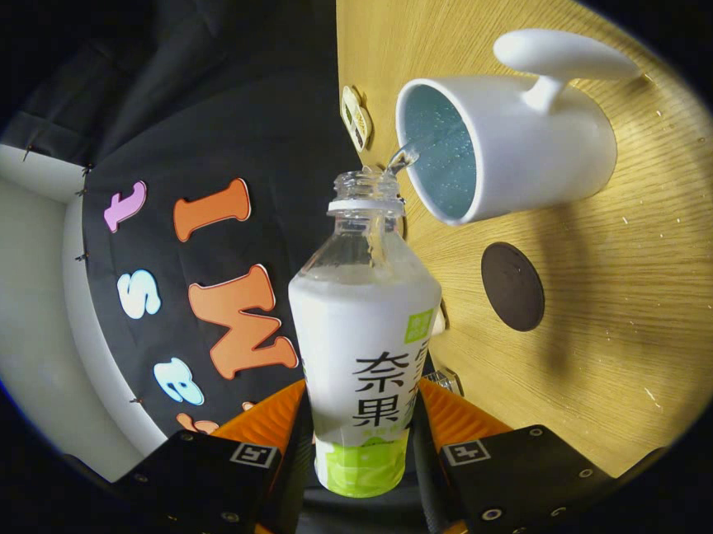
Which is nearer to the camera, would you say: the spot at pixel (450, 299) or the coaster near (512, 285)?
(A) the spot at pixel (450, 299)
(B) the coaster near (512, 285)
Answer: B
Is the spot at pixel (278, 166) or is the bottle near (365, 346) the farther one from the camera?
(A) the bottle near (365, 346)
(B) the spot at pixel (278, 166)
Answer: B
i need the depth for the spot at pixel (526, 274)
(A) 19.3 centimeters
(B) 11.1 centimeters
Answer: A
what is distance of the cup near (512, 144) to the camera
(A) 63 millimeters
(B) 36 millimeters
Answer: A
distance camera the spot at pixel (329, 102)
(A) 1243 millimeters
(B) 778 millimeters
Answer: B
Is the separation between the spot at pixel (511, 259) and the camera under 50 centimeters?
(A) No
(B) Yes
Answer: B
